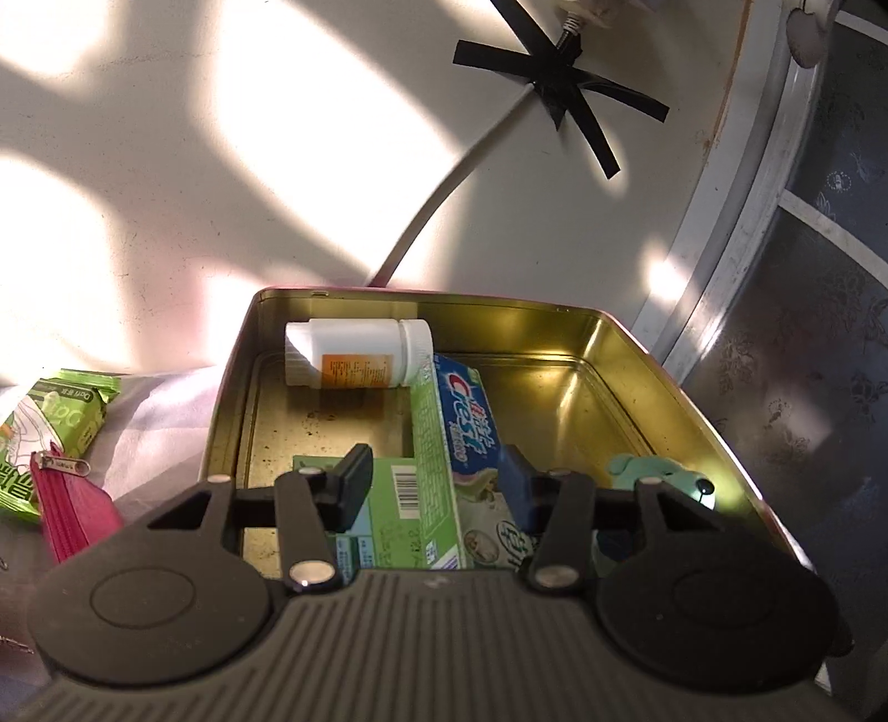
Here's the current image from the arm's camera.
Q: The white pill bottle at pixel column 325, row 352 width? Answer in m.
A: The real width of the white pill bottle at pixel column 325, row 352 is roughly 0.049 m.
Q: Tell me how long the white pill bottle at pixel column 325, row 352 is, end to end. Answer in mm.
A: The real-world length of the white pill bottle at pixel column 325, row 352 comes to approximately 105 mm.
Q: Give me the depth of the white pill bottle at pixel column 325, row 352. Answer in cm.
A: From where the picture was taken, the white pill bottle at pixel column 325, row 352 is about 27.8 cm away.
